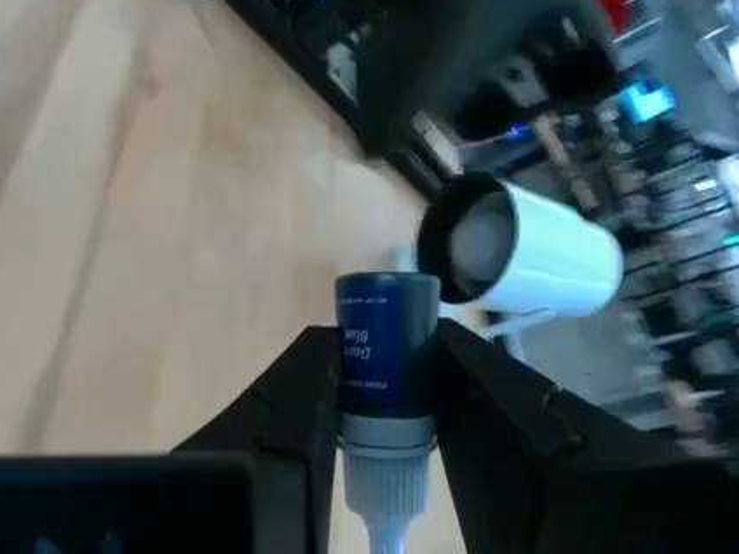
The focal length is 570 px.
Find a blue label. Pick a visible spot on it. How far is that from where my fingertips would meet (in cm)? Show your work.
Where the fingertips would meet: pixel (384, 339), depth: about 10.9 cm
Blue label: pixel (370, 302), depth: about 9.3 cm
Ahead = object depth - fingertip depth = 9.3 - 10.9 = -1.6 cm
Right of the fingertips: about -0.4 cm
Down from the fingertips: about -0.9 cm
Straight-line distance = sqrt(ahead^2 + right^2 + down^2) = sqrt((-1.6)^2 + (-0.4)^2 + (-0.9)^2) = 1.9 cm
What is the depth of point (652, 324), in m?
3.810
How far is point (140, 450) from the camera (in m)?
0.247
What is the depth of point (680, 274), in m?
3.756
